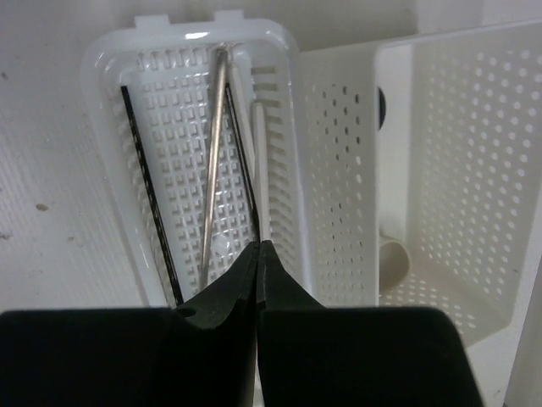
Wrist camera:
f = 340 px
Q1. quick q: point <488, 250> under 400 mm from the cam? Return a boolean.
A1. true

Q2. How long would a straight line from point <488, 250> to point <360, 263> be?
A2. 126 mm

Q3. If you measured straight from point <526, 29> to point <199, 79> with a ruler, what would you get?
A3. 179 mm

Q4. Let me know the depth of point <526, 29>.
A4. 175 mm

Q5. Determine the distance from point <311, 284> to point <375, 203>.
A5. 102 mm

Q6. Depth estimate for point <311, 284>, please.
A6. 233 mm

